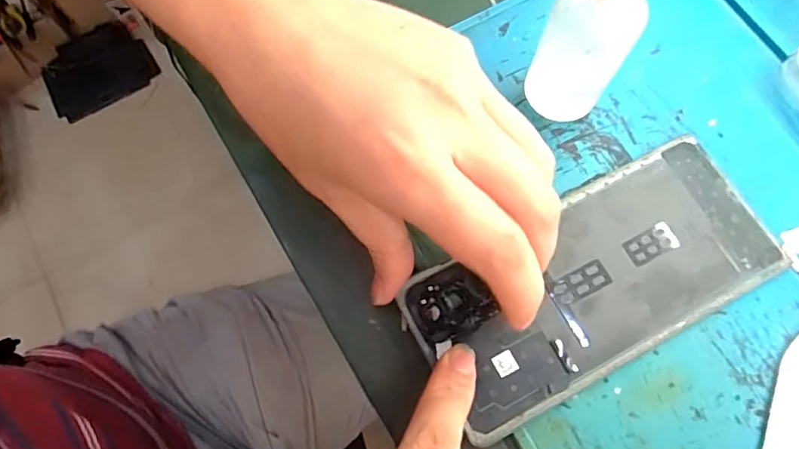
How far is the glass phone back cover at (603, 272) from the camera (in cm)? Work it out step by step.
Edge pixels: (430, 363), (729, 183)
Actual size ~ 15.0 cm
Size in the image = sqrt((729 - 430)**2 + (363 - 183)**2) = 349 px
Focal length ~ 520 px
Depth = focal length * actual size / size in the image = 520 * 15.0 / 349 = 22.3 cm
